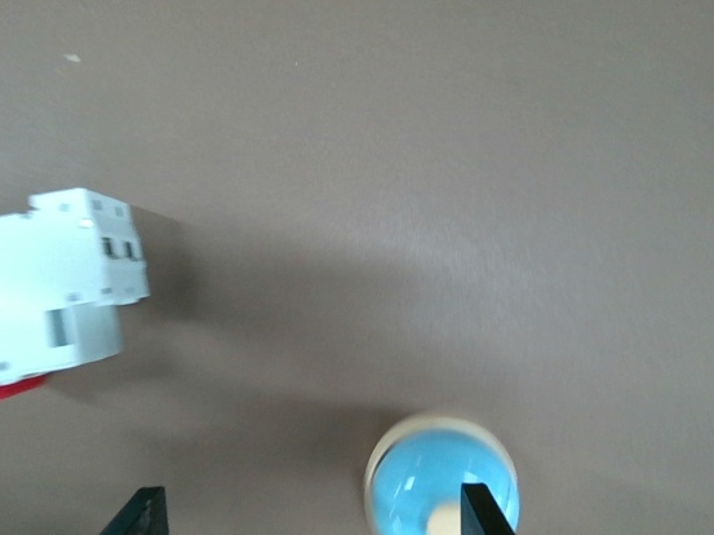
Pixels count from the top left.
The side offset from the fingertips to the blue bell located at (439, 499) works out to 0.05 metres right.
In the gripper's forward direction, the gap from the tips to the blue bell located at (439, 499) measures 0.02 metres.
